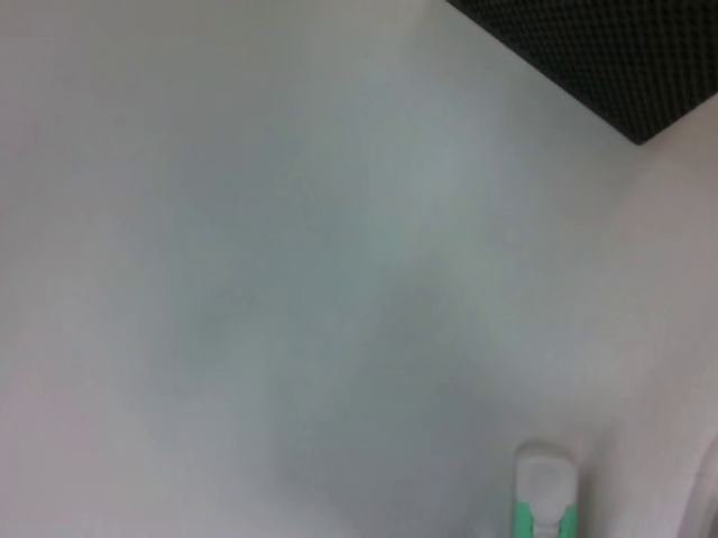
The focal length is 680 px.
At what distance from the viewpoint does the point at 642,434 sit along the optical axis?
0.599 feet

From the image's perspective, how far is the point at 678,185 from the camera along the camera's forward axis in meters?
0.183

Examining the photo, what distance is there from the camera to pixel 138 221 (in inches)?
7.81

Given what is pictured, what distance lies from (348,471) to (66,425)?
0.083m

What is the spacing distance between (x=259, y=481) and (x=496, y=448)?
0.067m

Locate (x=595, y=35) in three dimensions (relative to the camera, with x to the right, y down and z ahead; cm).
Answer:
(4.9, -5.1, 14.8)

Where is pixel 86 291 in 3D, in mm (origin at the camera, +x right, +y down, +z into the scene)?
(-82, 6, 200)

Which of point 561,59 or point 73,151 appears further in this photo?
point 73,151

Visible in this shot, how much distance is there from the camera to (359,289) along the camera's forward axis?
0.627 feet

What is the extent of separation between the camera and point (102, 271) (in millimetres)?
199

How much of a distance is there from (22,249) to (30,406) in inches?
1.82

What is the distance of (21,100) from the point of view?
202 millimetres

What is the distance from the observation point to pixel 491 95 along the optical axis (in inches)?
7.41

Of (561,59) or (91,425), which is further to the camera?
(91,425)

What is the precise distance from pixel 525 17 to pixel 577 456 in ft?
0.374

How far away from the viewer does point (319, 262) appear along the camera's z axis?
0.193 m

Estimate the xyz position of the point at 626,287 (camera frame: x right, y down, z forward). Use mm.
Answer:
(70, 5, 184)

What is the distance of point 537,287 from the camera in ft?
0.610

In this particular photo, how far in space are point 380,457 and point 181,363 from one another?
0.063 m

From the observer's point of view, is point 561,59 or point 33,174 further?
point 33,174

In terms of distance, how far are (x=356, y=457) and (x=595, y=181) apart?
0.330 feet
